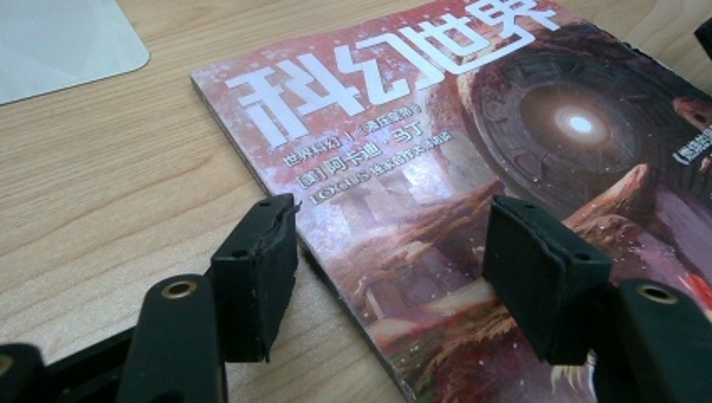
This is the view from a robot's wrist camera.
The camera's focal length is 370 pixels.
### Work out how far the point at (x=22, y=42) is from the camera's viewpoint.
The point at (x=22, y=42) sits about 14.9 cm away.

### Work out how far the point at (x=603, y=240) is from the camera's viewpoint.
The point at (x=603, y=240) sits about 11.6 cm away.

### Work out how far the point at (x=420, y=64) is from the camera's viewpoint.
The point at (x=420, y=64) sits about 16.1 cm away.

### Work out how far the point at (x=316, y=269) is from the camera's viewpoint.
The point at (x=316, y=269) sits about 10.8 cm away.

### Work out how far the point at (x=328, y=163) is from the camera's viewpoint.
The point at (x=328, y=163) sits about 12.4 cm away.

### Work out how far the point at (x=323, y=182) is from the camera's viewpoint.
The point at (x=323, y=182) sits about 12.0 cm away.

